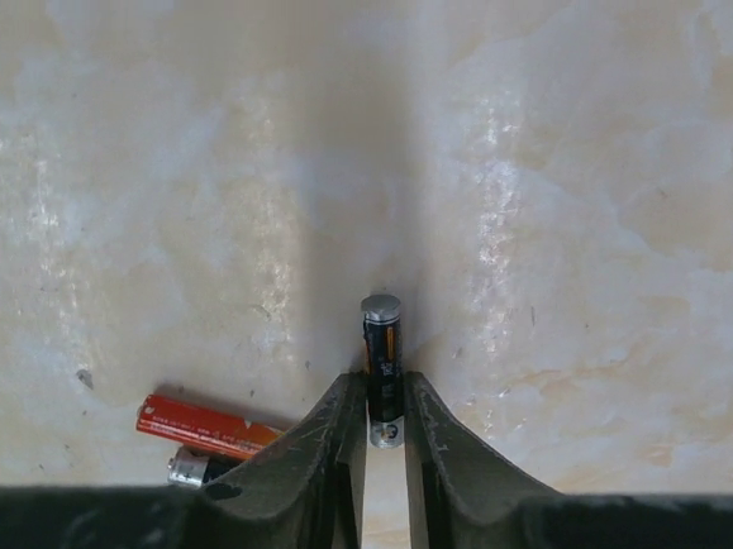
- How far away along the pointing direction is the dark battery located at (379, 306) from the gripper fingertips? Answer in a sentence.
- For the fingertips to be even with the dark battery located at (379, 306), the arm must advance 8 mm.
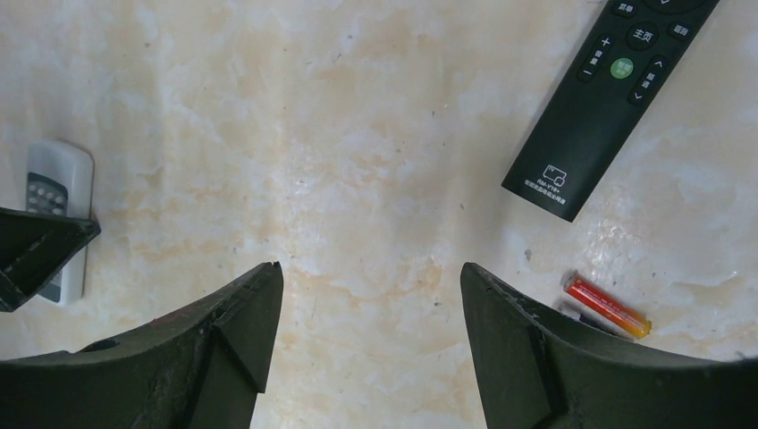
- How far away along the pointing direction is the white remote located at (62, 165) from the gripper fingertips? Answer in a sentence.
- For the fingertips to be even with the white remote located at (62, 165), the arm must advance 138 mm.
